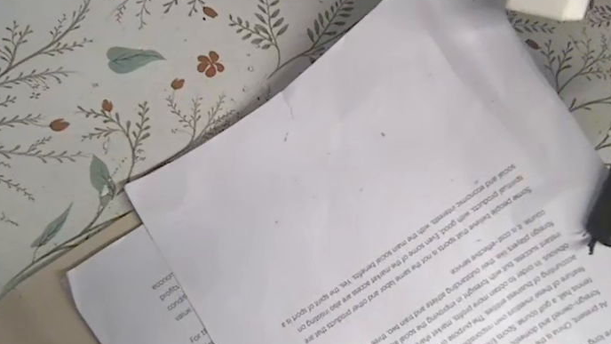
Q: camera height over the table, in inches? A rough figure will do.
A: 12 in
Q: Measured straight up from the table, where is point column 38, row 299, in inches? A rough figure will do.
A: 0 in
